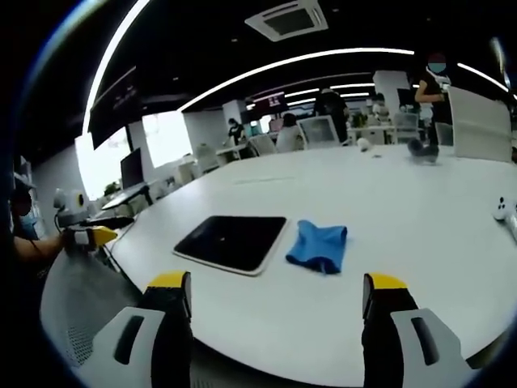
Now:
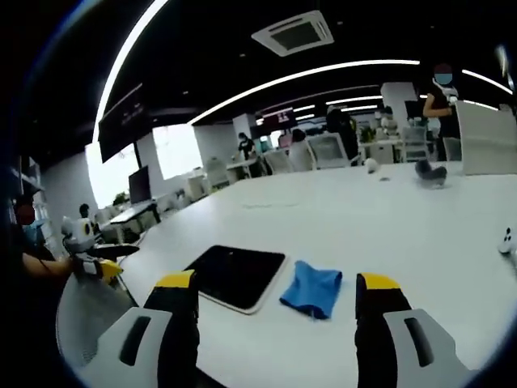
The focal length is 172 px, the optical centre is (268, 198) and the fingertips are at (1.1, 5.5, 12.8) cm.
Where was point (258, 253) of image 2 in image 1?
[258, 219]
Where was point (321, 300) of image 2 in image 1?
[330, 253]
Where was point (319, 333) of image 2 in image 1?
[329, 288]
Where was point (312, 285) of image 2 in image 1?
[317, 242]
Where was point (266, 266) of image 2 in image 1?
[267, 231]
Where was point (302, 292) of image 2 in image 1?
[309, 247]
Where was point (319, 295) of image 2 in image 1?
[326, 249]
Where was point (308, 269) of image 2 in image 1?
[312, 227]
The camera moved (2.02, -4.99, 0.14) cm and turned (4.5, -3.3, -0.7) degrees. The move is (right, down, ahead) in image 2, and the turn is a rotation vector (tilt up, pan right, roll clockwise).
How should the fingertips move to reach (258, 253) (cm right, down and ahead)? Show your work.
In image 1: (258, 219)
Lens distortion: too large to triangulate
Depth by eye ~ 38.2 cm
Right of the camera ~ -2.3 cm
Down from the camera ~ 12.8 cm
Offset = (right, down, depth) - fingertips = (-2.3, 12.8, 38.2) - (1.1, 5.5, 12.8) = (-3.4, 7.3, 25.4) cm
Would closing now pinch that exact spot? no
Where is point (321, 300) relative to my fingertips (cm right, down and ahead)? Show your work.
In image 1: (330, 253)
Lens distortion: too large to triangulate
Depth by eye ~ 20.5 cm
Right of the camera ~ 7.6 cm
Down from the camera ~ 14.6 cm
Offset = (right, down, depth) - fingertips = (7.6, 14.6, 20.5) - (1.1, 5.5, 12.8) = (6.5, 9.1, 7.7) cm
Would closing now pinch that exact spot? no
